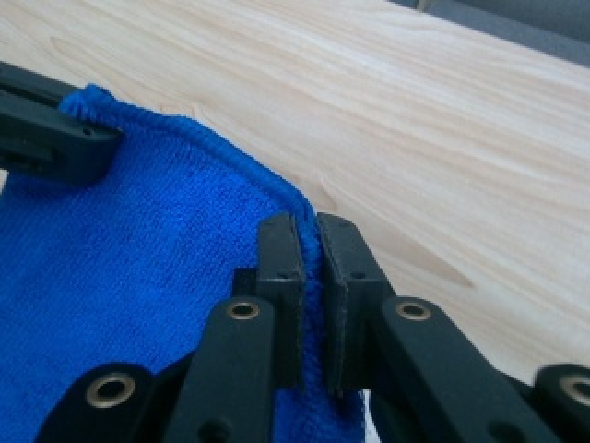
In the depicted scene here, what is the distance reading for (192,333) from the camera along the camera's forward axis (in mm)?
108

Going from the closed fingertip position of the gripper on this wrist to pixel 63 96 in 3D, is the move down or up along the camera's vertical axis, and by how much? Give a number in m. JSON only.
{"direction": "up", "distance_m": 0.046}

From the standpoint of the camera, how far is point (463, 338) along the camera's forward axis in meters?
0.063

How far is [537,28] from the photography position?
50.85 inches

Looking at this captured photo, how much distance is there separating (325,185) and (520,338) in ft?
0.367

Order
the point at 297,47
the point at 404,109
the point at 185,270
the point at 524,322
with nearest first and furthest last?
the point at 185,270 < the point at 524,322 < the point at 404,109 < the point at 297,47

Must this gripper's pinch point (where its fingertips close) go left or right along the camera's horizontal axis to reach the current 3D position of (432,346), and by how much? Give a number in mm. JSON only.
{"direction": "right", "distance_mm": 19}

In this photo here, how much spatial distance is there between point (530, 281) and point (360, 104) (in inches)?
5.29

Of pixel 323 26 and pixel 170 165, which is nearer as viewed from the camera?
pixel 170 165

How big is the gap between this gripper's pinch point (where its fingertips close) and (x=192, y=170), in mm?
38

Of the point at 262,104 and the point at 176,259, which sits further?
the point at 262,104

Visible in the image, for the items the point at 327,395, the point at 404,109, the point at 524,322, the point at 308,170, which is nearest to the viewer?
the point at 327,395

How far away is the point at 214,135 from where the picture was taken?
0.117 m

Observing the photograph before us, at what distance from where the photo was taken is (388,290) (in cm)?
7.8

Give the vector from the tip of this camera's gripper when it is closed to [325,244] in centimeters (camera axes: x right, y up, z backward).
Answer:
(0.6, 0.1, 2.2)

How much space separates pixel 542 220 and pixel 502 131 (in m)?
0.061

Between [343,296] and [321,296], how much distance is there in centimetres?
1.2

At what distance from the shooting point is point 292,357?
0.077 meters

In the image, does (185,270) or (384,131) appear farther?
(384,131)

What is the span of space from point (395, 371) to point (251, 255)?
48mm

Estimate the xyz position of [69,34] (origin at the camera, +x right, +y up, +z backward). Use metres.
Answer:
(-0.171, 0.142, -0.290)

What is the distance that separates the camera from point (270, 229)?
91 mm

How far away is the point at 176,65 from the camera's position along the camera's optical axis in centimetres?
27.0

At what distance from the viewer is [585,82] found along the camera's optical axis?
0.262 m

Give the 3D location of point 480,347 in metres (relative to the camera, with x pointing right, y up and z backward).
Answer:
(0.076, -0.052, -0.170)

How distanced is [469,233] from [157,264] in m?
0.152

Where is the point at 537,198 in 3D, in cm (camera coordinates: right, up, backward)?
(12.4, 1.2, -21.3)
